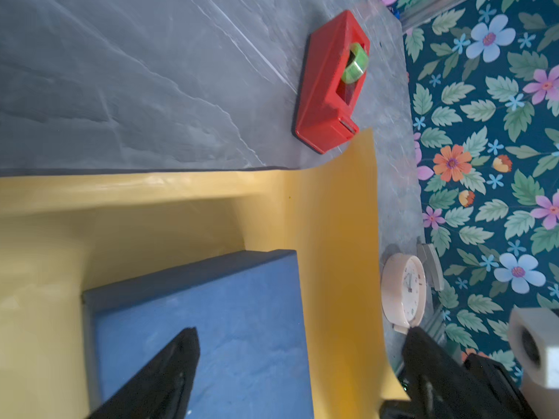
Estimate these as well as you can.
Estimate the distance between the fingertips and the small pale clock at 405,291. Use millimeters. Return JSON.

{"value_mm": 425}

